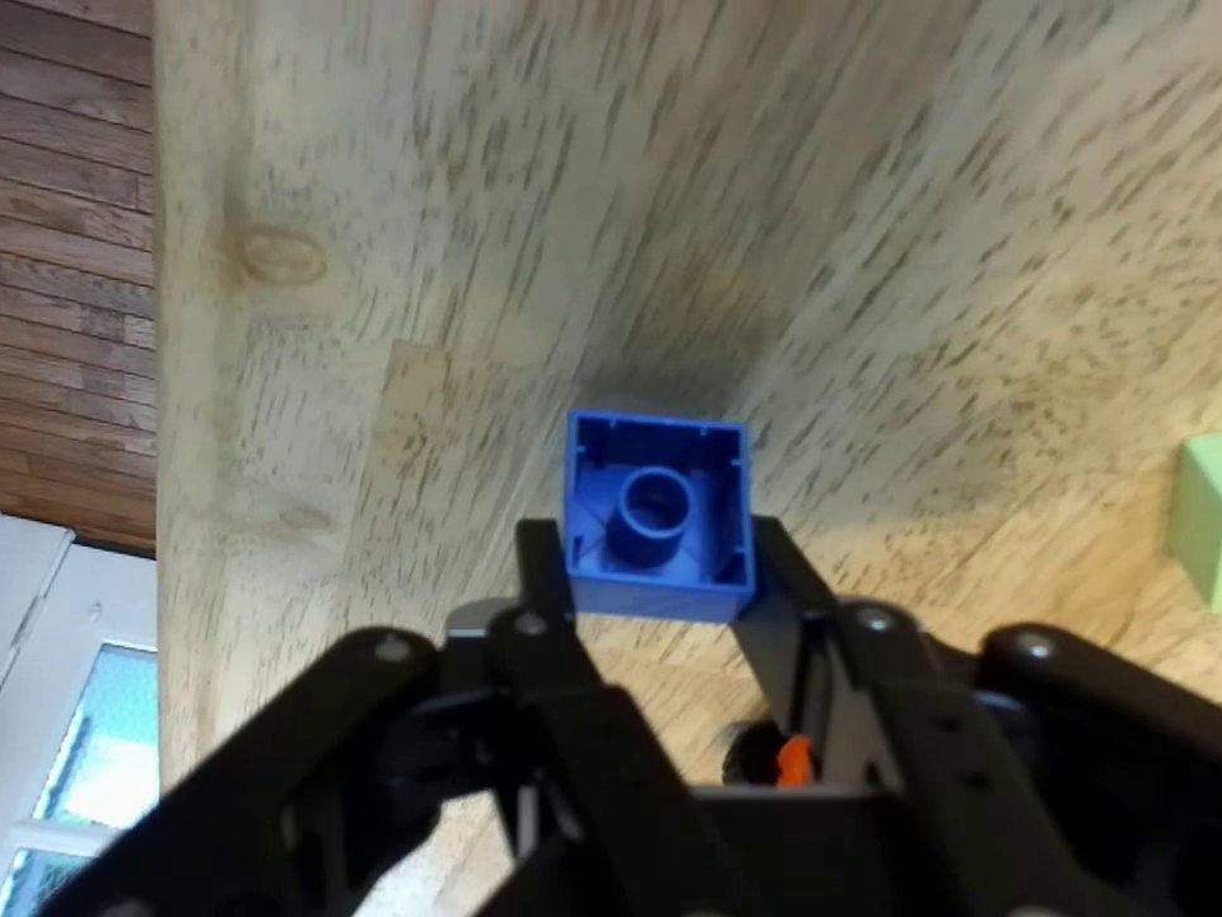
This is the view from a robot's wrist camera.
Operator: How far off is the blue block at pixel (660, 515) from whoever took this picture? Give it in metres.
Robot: about 0.161 metres
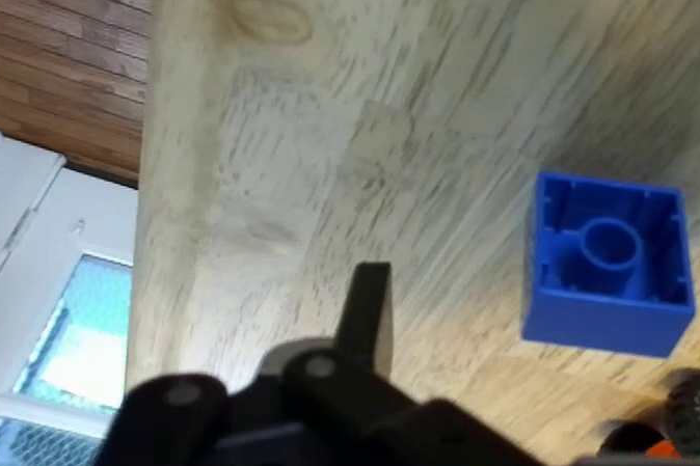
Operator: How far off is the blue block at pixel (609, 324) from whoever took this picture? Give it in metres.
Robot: about 0.149 metres
